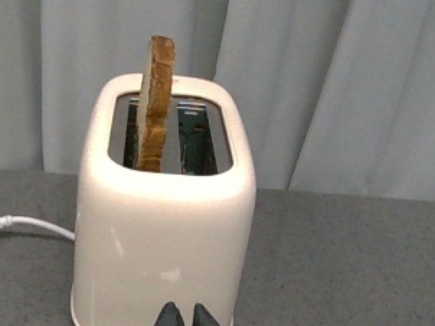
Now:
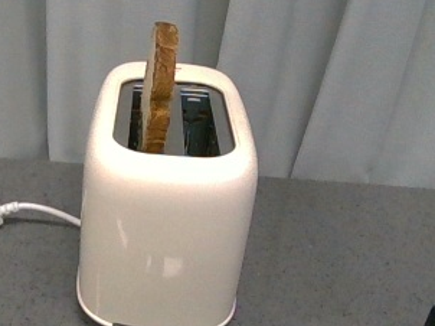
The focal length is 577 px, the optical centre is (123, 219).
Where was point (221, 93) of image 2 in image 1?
[218, 107]
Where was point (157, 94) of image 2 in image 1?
[153, 111]
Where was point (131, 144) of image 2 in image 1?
[127, 159]
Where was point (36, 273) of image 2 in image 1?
[30, 289]
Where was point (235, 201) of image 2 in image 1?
[232, 219]
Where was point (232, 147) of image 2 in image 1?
[230, 165]
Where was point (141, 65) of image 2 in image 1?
[137, 78]
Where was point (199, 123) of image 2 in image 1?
[196, 136]
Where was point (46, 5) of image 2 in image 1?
[41, 14]
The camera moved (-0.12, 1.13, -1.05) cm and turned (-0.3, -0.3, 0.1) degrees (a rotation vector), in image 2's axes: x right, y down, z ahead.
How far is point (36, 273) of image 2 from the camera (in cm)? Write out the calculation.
Match in image 1: (30, 289)
Lens distortion: small
Corrected for the turn = (30, 289) rotated by (0.3, 0.3, -0.1) degrees = (33, 286)
Disparity in y = 286 − 273 = 13 px
Pixels from centre = 286 − 219 = 67 px
Depth = (focal length × move down − pixels from centre × move ahead) ÷ disparity = (577 × 1.13 − 67 × (-1.05)) ÷ 13 = (652.01 − (-70.35)) ÷ 13 = 722.36 ÷ 13 = 55.6 cm
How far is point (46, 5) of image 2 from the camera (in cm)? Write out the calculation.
Match in image 1: (41, 14)
Lens distortion: small
Corrected for the turn = (41, 14) rotated by (0.3, 0.3, -0.1) degrees = (44, 11)
Disparity in y = 11 − 5 = 6 px, too small to triangulate
Depth by eye ≈ 63.5 cm
